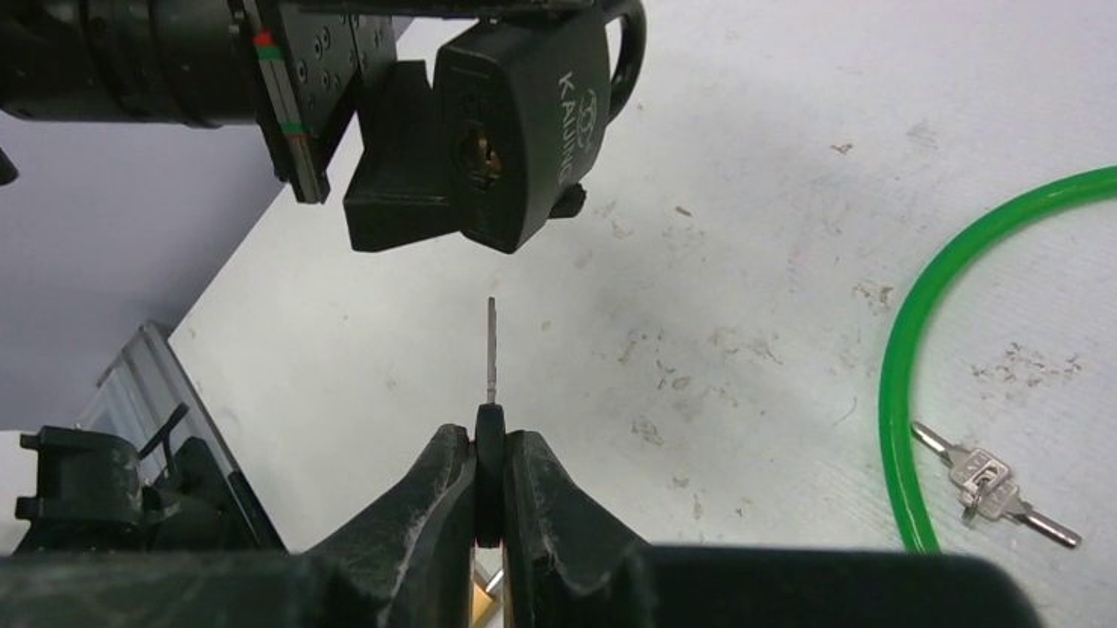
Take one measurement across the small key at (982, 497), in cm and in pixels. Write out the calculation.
Actual span ≈ 2.7 cm
Endpoints: (964, 517), (1010, 469)
Span in pixels = sqrt((1010 - 964)^2 + (517 - 469)^2) = 66 px
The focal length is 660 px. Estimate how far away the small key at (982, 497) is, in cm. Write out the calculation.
Depth = focal length * actual span / span in pixels = 660 * 2.7 / 66 = 27.0 cm
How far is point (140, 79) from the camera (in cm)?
21.2
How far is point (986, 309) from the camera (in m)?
0.30
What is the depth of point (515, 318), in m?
0.44
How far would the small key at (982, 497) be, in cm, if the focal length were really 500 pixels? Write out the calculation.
Depth = focal length * actual span / span in pixels = 500 * 2.7 / 66 = 20.5 cm
